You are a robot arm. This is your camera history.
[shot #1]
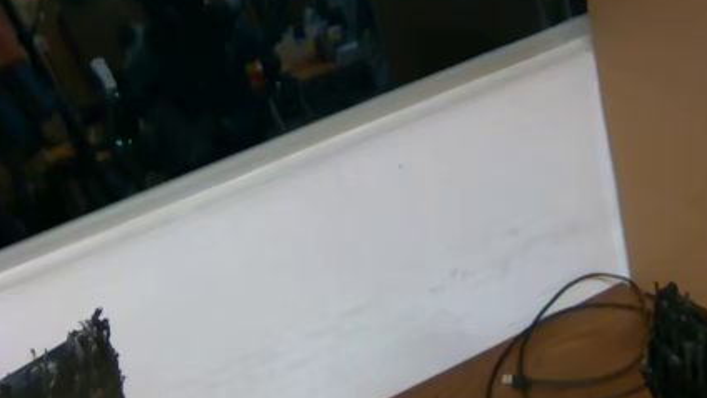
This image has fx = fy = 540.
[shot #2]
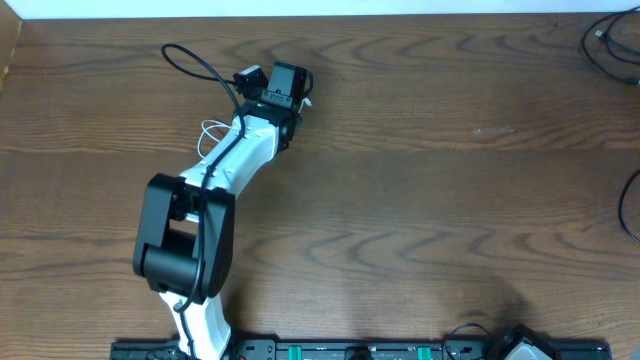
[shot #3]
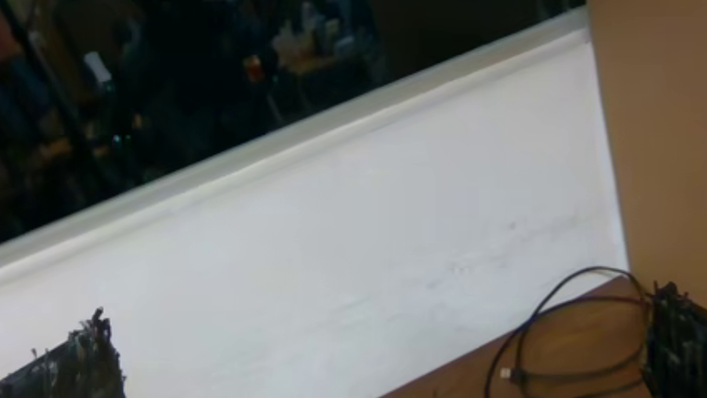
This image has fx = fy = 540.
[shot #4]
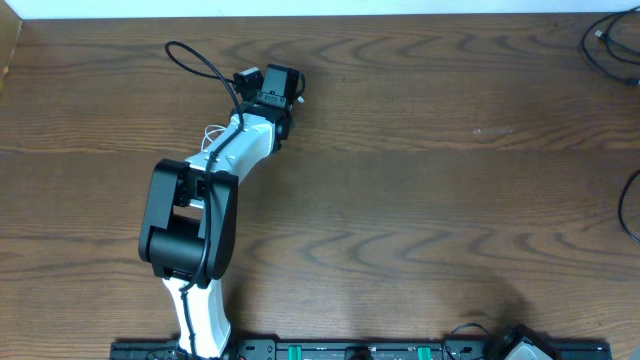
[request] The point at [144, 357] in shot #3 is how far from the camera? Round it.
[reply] About 63 cm
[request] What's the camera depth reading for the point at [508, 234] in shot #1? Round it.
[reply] About 71 cm
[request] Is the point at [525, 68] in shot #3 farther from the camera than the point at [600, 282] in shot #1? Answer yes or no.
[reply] No
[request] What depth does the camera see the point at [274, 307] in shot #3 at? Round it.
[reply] About 65 cm
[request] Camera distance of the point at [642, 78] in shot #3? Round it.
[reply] About 58 cm
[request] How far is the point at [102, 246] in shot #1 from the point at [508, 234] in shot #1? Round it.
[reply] About 49 cm
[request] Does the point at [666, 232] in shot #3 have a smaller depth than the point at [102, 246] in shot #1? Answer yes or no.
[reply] No
